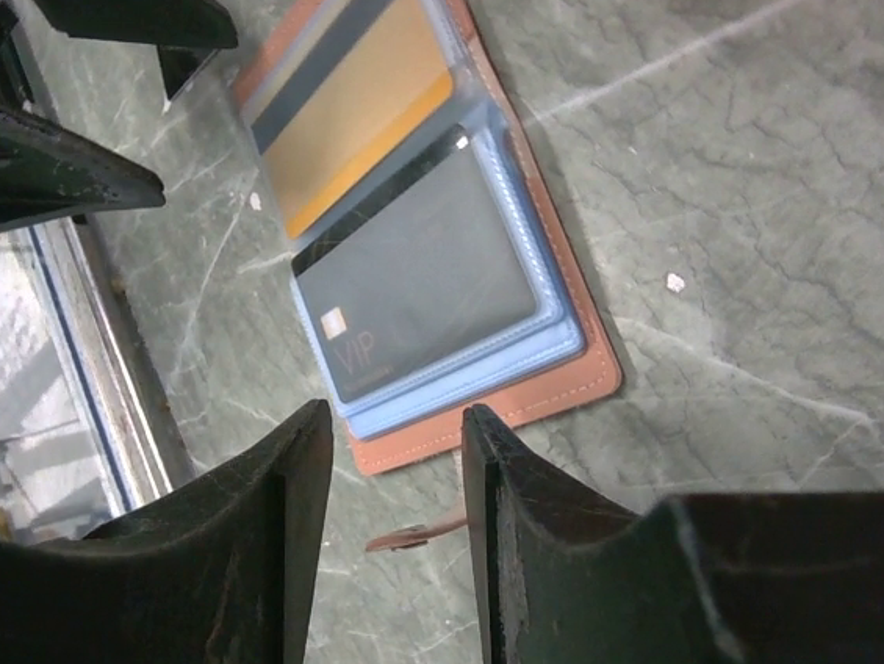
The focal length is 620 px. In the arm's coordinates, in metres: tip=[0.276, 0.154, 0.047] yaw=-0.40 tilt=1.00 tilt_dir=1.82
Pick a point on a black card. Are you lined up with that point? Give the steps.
Black card: pixel (413, 279)
Going straight down, the gripper lands at: (482, 388)
Error right in the picture ≈ -0.022 m
Error up in the picture ≈ 0.029 m
Picture right, in the arm's axes = (cos(yaw), sin(yaw)) = (cos(-0.40), sin(-0.40)) = (0.921, -0.389)
Picture up, in the arm's axes = (-sin(yaw), cos(yaw)) = (0.389, 0.921)
Move = error right × picture right + error up × picture up = -0.022 × (0.921, -0.389) + 0.029 × (0.389, 0.921) = (-0.009, 0.035) m
Target = tip + move = (0.276, 0.154) + (-0.009, 0.035) = (0.267, 0.189) m
Distance to move = √((-0.009)² + 0.035²) = 0.036 m
Lined up (within 0.02 m)? 0.036 ≥ 0.02, so no
